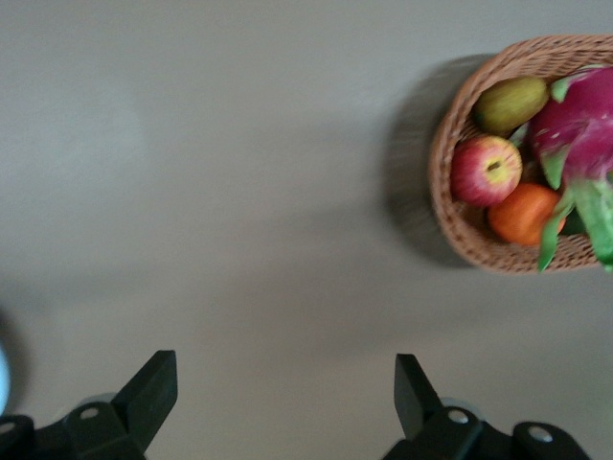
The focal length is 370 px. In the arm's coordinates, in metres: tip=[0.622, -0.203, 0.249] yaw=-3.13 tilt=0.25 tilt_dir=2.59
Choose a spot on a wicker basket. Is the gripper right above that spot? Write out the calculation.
Wicker basket: at (552, 57)
Where the gripper would land: (251, 243)
Offset right in the image: about 0.301 m
Offset up in the image: about 0.184 m
Image right, in the arm's axes = (cos(yaw), sin(yaw)) = (cos(-3.13), sin(-3.13)) = (-1.000, -0.012)
Image up, in the arm's axes = (-sin(yaw), cos(yaw)) = (0.012, -1.000)
Move = offset right * image right + offset up * image up = 0.301 * (-1.000, -0.012) + 0.184 * (0.012, -1.000) = (-0.299, -0.188) m
New position = tip + move = (0.622, -0.203) + (-0.299, -0.188) = (0.323, -0.391) m
Distance to move = sqrt((-0.299)^2 + (-0.188)^2) = 0.353 m
Lined up (within 0.02 m)? 0.353 >= 0.02, so no
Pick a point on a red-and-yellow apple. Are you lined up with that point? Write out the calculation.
Red-and-yellow apple: at (486, 162)
Where the gripper would land: (251, 243)
Offset right in the image: about 0.226 m
Offset up in the image: about 0.082 m
Image right, in the arm's axes = (cos(yaw), sin(yaw)) = (cos(-3.13), sin(-3.13)) = (-1.000, -0.012)
Image up, in the arm's axes = (-sin(yaw), cos(yaw)) = (0.012, -1.000)
Move = offset right * image right + offset up * image up = 0.226 * (-1.000, -0.012) + 0.082 * (0.012, -1.000) = (-0.225, -0.085) m
New position = tip + move = (0.622, -0.203) + (-0.225, -0.085) = (0.397, -0.288) m
Distance to move = sqrt((-0.225)^2 + (-0.085)^2) = 0.241 m
Lined up (within 0.02 m)? 0.241 >= 0.02, so no
